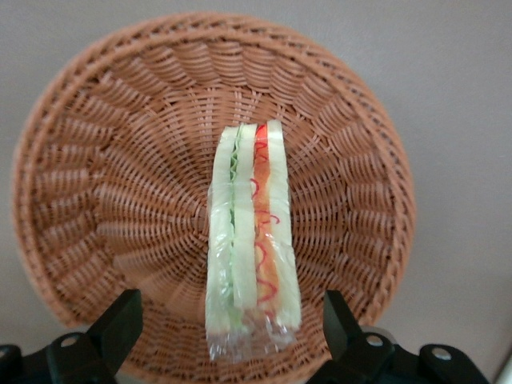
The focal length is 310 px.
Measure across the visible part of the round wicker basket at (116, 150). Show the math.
Physical size ≈ 28.3 cm
Edge pixels: (14, 197), (413, 197)
Size in pixels = 413 - 14 = 399 px
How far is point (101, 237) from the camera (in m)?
0.277
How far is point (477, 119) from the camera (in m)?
0.254
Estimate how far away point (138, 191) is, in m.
0.264
